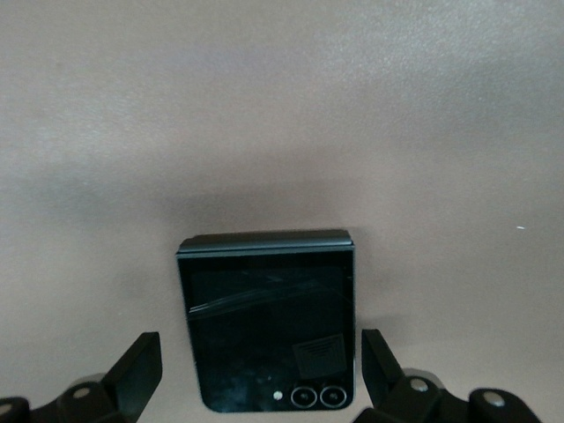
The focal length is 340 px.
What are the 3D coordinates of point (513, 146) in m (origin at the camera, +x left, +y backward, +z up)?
(-0.095, -0.139, 0.027)

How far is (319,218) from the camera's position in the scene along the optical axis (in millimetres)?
150

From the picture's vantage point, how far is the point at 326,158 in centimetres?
14.3

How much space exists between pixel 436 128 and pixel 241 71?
0.269 feet

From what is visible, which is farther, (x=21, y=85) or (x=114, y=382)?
(x=21, y=85)

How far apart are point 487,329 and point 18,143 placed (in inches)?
9.03

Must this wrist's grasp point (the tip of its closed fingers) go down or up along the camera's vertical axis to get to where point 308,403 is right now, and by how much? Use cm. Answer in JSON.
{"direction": "down", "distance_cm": 2.6}

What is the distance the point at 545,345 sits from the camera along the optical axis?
163 mm

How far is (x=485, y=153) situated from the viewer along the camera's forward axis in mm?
141

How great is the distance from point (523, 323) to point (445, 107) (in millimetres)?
110

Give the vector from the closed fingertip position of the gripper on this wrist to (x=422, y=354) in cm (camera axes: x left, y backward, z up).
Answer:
(-7.9, -0.3, -1.0)

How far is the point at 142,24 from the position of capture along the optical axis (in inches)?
5.20

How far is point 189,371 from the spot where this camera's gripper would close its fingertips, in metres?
0.044

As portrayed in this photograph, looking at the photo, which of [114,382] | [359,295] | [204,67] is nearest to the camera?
[114,382]

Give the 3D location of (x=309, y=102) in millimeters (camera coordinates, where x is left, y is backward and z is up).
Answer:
(-10, -138, 45)

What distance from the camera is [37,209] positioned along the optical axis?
0.153 metres

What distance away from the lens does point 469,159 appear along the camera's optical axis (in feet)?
0.464

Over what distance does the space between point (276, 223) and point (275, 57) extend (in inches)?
2.68

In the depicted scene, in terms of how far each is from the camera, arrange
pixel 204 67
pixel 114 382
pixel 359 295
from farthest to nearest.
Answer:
pixel 359 295 → pixel 204 67 → pixel 114 382

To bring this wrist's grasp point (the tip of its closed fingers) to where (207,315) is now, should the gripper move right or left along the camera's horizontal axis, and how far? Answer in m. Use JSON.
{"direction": "left", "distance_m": 0.021}

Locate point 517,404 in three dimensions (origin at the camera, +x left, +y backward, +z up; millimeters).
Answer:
(-64, -93, -53)

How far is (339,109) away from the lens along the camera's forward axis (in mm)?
138

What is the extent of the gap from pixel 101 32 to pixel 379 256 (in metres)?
0.148

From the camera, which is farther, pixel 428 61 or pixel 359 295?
pixel 359 295

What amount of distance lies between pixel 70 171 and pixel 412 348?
0.588 ft

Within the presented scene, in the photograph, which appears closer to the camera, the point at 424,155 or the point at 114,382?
the point at 114,382

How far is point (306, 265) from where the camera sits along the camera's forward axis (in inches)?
5.32
